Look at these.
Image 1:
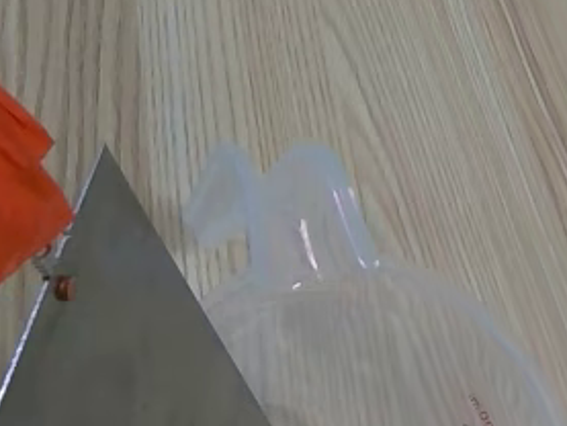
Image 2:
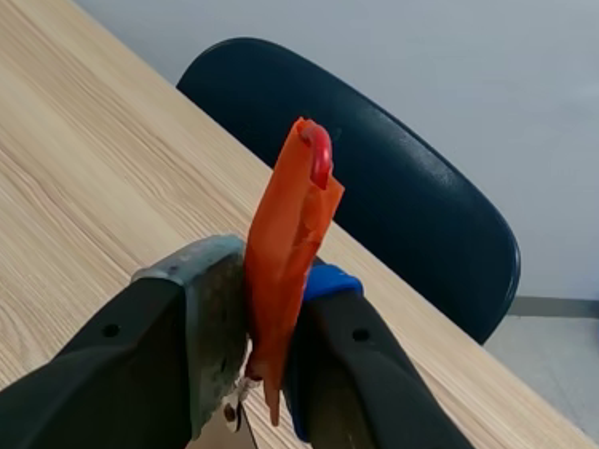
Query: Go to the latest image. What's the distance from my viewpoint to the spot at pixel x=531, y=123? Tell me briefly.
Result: About 128.8 cm.
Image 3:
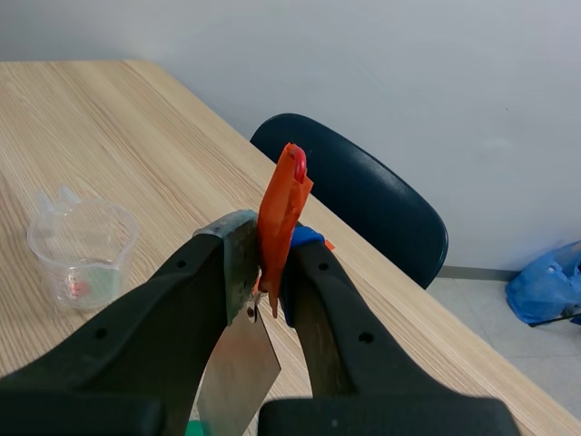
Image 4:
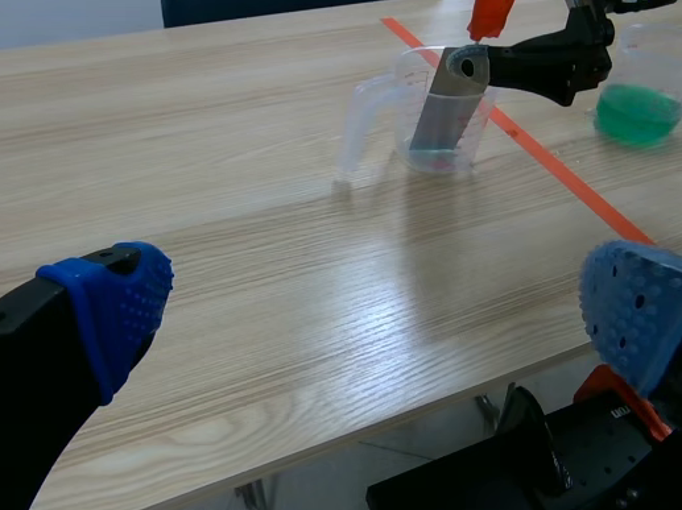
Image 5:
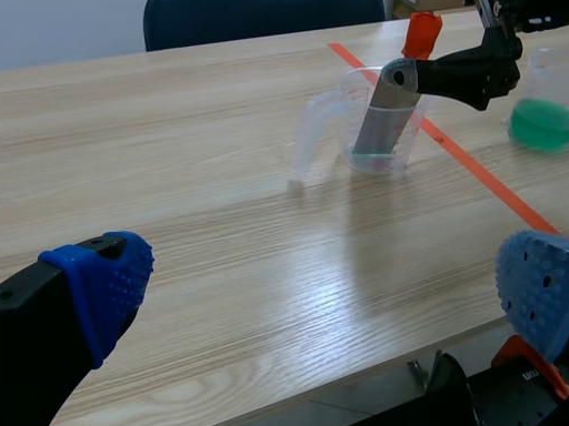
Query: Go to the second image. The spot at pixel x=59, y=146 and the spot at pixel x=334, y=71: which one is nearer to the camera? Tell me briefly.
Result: The spot at pixel x=59, y=146, I think.
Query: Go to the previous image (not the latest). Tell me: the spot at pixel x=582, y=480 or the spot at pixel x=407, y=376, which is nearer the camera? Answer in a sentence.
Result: It's the spot at pixel x=407, y=376.
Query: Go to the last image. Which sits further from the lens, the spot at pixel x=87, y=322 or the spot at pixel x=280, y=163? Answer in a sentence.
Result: The spot at pixel x=280, y=163 is deeper.
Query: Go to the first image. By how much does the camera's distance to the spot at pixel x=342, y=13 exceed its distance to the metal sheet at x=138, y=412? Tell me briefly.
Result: By about 20.3 cm.
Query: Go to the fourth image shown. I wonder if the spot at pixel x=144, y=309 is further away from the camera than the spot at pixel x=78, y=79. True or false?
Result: false
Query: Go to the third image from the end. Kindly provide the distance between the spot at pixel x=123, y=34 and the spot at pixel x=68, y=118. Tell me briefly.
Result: 31.3 cm
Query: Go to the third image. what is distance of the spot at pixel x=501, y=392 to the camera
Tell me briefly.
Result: About 45.5 cm.
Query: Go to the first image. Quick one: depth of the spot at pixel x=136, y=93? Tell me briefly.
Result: Somewhere near 29.0 cm.
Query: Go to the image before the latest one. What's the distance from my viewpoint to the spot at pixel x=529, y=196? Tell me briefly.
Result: About 45.0 cm.
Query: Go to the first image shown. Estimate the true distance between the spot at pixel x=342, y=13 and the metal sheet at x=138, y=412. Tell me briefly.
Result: 23.9 cm or so.
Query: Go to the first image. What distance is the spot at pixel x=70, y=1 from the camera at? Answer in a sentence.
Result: That's 30.1 cm.
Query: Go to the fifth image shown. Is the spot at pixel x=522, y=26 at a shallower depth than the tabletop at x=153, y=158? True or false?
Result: true
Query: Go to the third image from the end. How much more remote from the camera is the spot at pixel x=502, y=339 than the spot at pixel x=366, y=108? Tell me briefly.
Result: Around 55.1 cm, I think.
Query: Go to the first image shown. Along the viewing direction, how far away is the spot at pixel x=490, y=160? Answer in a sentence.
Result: I'd estimate 32.1 cm.
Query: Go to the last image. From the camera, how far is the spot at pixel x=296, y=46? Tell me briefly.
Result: 72.1 cm from the camera.
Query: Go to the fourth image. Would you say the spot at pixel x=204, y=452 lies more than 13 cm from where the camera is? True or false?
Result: true
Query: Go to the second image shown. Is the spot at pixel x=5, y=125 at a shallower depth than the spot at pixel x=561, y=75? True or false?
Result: true
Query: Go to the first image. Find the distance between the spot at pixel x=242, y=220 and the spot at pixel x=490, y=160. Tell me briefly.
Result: Somewhere around 10.9 cm.
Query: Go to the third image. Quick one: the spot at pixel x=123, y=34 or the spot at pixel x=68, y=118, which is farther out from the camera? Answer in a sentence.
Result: The spot at pixel x=123, y=34 is more distant.
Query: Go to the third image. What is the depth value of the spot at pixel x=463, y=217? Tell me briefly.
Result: Around 144.9 cm.
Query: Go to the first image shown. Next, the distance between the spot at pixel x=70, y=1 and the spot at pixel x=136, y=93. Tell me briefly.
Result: 4.6 cm or so.
